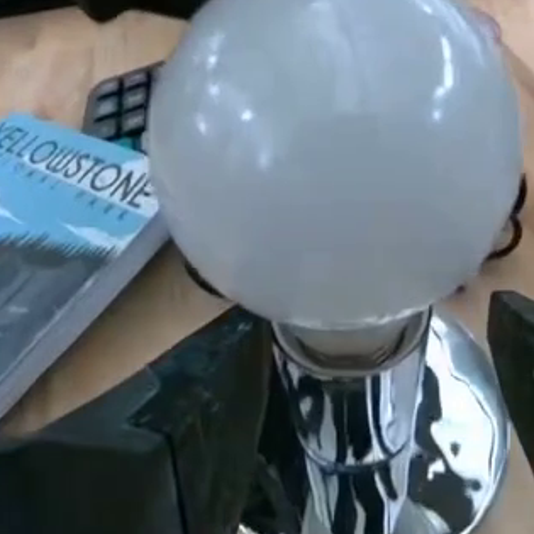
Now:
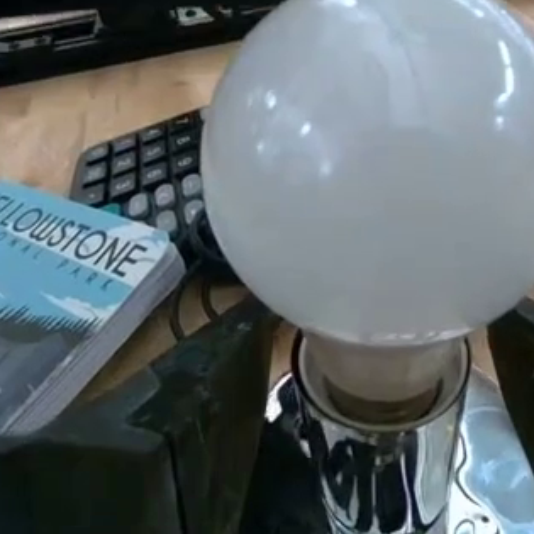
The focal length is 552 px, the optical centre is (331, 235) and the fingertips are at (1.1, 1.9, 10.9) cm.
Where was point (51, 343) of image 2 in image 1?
[72, 268]
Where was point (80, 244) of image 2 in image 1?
[95, 177]
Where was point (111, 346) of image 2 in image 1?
[128, 272]
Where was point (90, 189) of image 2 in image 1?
[102, 122]
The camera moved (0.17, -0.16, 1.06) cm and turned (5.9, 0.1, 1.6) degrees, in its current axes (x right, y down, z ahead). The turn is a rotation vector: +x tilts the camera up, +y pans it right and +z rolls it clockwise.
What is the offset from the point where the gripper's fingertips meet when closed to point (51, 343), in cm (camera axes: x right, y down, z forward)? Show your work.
In image 1: (72, 268)
Lens distortion: small
Without the rotation = (72, 268) rotated by (-5.9, -0.1, -1.6) degrees = (69, 333)
Disparity in x = 69 - 51 = 18 px
Pixels from centre = 69 - 331 = -262 px
Depth = (focal length · move right - pixels from centre · move ahead) / disparity = (552 · 0.17 - (-262) · 1.06) / 18 = (93.84 - (-277.72)) / 18 = 371.56 / 18 = 20.6 cm
Right of the camera = (x - centre x) · depth / focal length = (51 - 331) · 20.6 / 552 = -10.4 cm
Down from the camera = (y - centre y) · depth / focal length = (343 - 235) · 20.6 / 552 = 4.0 cm
Offset = (right, down, depth) - fingertips = (-10.4, 4.0, 20.6) - (1.1, 1.9, 10.9) = (-11.5, 2.1, 9.7) cm
Would the fingertips close on that exact spot? no
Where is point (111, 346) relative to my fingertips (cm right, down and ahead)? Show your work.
In image 1: (128, 272)
Lens distortion: small
Without the rotation = (128, 272) rotated by (-5.9, -0.1, -1.6) degrees = (126, 336)
Disparity in x = 126 - 111 = 15 px
Pixels from centre = 126 - 331 = -205 px
Depth = (focal length · move right - pixels from centre · move ahead) / disparity = (552 · 0.17 - (-205) · 1.06) / 15 = (93.84 - (-217.3)) / 15 = 311.14 / 15 = 20.7 cm
Right of the camera = (x - centre x) · depth / focal length = (111 - 331) · 20.7 / 552 = -8.2 cm
Down from the camera = (y - centre y) · depth / focal length = (346 - 235) · 20.7 / 552 = 4.2 cm
Offset = (right, down, depth) - fingertips = (-8.2, 4.2, 20.7) - (1.1, 1.9, 10.9) = (-9.3, 2.3, 9.8) cm
Would the fingertips close on that exact spot? no
